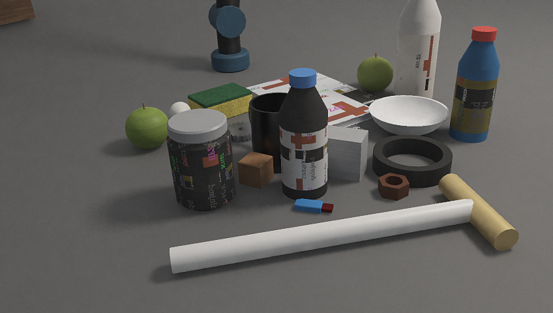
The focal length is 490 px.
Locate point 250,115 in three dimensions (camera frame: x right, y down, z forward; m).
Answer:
(-0.033, -0.053, 0.622)

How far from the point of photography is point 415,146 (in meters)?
0.658

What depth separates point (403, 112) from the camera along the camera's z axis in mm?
766

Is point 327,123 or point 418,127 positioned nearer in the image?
point 327,123

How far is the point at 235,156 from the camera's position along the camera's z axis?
26.86 inches

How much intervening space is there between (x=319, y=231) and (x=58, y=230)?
29.3 centimetres

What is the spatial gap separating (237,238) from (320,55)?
691 millimetres

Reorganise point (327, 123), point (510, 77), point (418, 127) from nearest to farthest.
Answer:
point (327, 123), point (418, 127), point (510, 77)

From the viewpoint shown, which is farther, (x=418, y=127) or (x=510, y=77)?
(x=510, y=77)

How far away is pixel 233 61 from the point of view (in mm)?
986

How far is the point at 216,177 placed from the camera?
54.4 centimetres

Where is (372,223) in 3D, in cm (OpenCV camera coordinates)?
(9.7, 6.8, 49.4)

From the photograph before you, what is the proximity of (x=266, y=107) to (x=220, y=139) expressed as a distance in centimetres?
14.2

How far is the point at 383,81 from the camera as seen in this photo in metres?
0.843

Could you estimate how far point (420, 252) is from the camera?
48.7 cm

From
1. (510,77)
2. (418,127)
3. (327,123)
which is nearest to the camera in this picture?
(327,123)

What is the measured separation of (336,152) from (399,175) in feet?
0.265

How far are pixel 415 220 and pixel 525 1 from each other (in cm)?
126.3

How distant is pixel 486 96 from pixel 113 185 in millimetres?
506

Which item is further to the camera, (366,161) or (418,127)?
(418,127)

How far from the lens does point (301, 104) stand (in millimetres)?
526

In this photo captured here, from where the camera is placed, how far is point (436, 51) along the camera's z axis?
775 mm

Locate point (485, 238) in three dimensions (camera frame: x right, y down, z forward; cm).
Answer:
(21.6, 8.4, 50.2)
